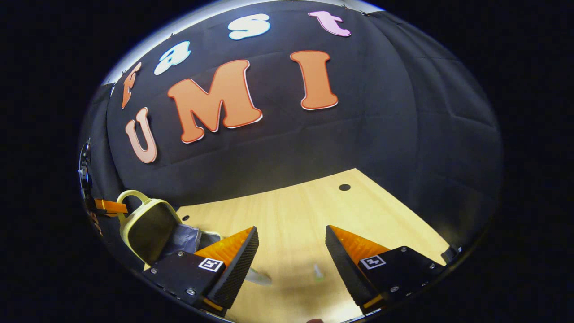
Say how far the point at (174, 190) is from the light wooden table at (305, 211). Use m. roughly 0.687 m
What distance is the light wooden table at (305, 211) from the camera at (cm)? roughly 50.9 cm
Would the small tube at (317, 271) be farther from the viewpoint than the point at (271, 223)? no
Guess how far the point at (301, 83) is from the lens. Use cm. roughly 45.5 cm
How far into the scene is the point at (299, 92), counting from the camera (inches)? roughly 18.6 in
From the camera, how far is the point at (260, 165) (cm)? roughly 60.7 cm
